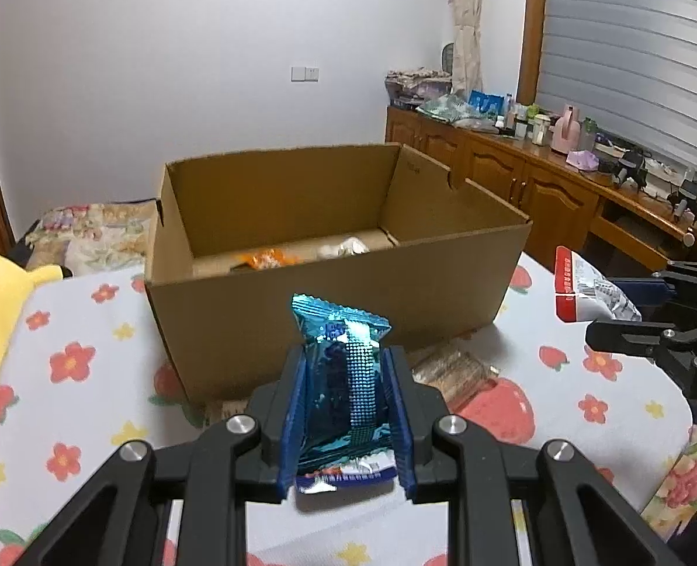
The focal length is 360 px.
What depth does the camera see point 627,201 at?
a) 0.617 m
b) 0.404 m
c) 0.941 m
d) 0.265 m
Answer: c)
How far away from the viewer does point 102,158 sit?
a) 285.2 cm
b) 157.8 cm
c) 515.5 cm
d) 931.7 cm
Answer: b)
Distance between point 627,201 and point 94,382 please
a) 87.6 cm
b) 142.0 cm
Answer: b)
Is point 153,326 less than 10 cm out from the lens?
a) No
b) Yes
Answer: a)
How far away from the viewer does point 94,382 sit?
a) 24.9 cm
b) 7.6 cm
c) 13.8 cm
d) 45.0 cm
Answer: a)
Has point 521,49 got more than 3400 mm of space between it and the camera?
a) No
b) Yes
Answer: a)
